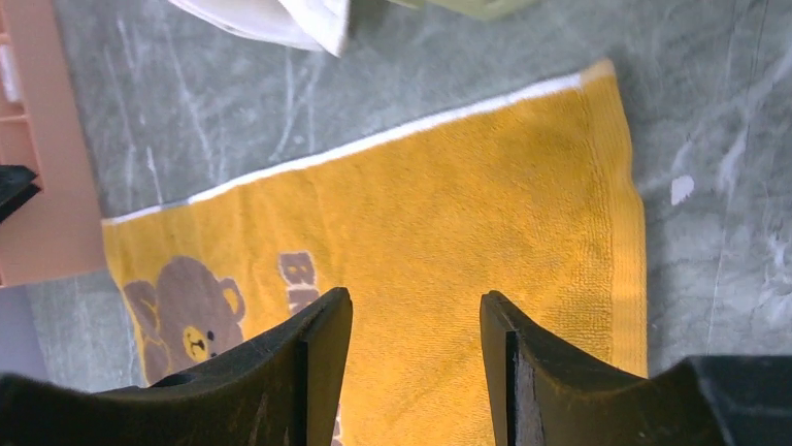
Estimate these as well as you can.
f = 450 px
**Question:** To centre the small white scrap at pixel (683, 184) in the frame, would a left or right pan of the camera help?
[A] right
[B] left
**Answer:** [A]

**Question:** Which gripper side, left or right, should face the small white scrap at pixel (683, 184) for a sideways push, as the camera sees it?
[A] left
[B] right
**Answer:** [B]

